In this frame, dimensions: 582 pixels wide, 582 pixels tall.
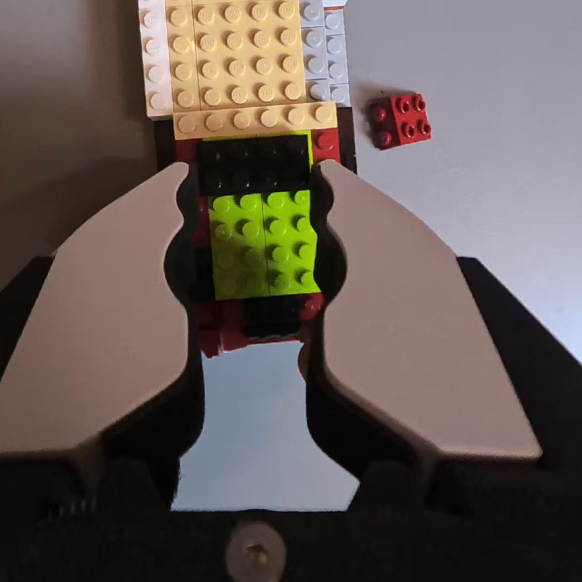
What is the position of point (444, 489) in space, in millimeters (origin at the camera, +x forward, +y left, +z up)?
(69, -18, -23)

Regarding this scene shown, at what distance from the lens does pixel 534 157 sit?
0.575ft

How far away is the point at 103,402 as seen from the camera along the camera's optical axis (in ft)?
0.231

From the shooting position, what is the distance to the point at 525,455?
69 mm

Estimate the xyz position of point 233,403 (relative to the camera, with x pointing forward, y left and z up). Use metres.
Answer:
(0.181, 0.021, -0.036)

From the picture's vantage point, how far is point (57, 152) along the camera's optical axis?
0.521 ft

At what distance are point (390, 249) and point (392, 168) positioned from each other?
0.083 metres

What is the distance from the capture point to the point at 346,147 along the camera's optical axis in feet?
0.520

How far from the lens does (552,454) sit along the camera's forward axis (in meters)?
0.069

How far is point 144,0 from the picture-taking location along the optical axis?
5.28 inches

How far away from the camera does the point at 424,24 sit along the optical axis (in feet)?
0.534

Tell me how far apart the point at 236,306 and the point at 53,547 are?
102 millimetres

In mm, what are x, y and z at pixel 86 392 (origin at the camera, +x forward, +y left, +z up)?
(71, 28, -13)

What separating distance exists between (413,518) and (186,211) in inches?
2.91

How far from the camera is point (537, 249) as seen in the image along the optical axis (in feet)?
0.596
